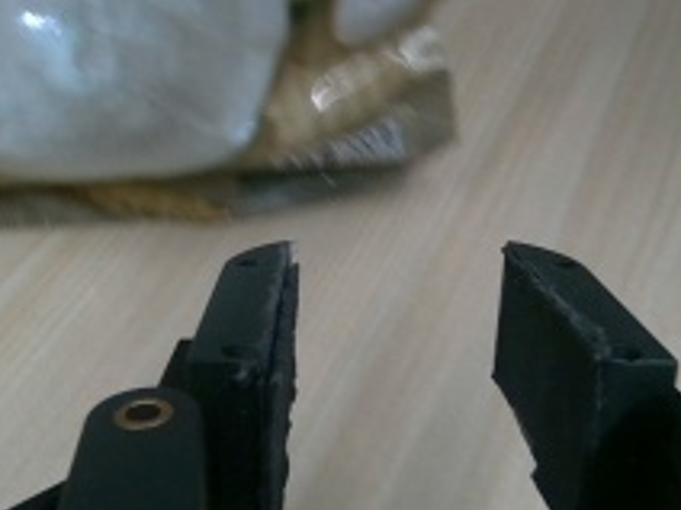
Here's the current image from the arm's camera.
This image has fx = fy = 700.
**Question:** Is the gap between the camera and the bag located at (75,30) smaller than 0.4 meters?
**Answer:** Yes

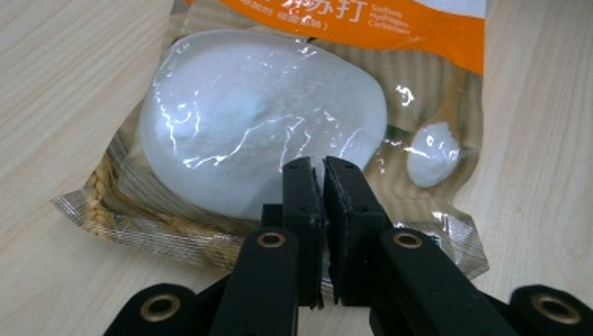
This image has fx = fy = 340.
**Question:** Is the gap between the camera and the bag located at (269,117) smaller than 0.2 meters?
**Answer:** Yes

